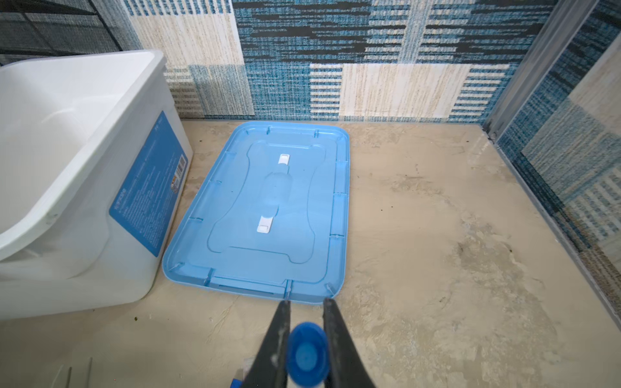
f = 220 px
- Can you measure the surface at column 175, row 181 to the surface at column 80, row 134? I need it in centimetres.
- 20.5 centimetres.
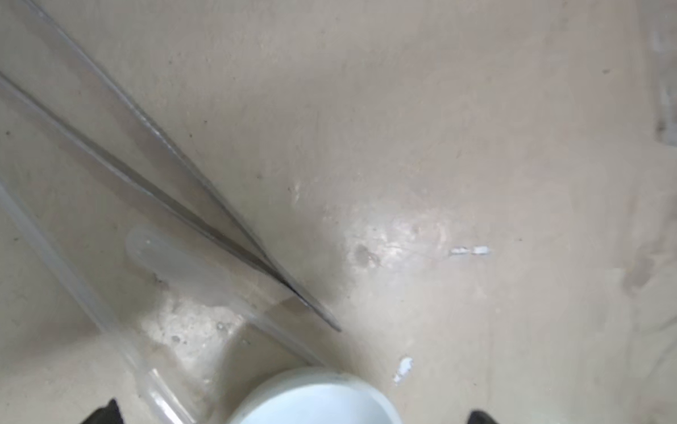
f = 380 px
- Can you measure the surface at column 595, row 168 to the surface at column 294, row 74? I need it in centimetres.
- 11.9 centimetres.
